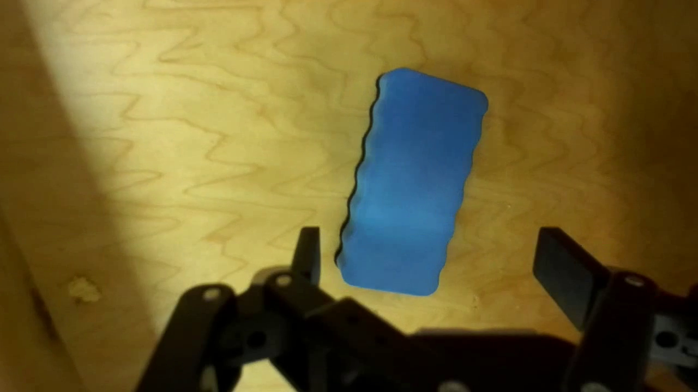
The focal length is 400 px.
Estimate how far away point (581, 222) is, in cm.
25.0
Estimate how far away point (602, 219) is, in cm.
25.3
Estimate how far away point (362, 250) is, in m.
0.195
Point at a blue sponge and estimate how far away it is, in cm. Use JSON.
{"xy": [427, 110], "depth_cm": 18.9}
